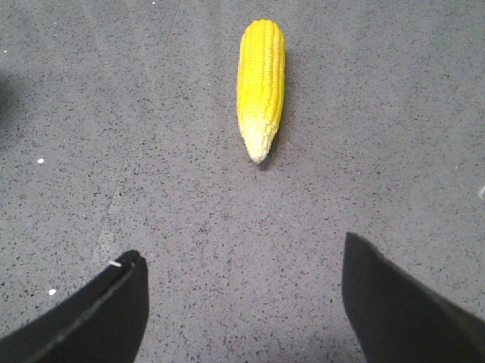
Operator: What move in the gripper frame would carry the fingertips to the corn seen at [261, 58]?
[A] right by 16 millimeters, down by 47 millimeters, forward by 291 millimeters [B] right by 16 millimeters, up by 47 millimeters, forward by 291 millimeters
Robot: [B] right by 16 millimeters, up by 47 millimeters, forward by 291 millimeters
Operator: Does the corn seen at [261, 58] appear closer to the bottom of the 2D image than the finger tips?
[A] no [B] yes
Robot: [A] no
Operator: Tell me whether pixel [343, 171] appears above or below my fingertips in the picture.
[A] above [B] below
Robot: [A] above
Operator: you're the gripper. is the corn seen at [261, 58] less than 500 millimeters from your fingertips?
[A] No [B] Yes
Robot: [B] Yes
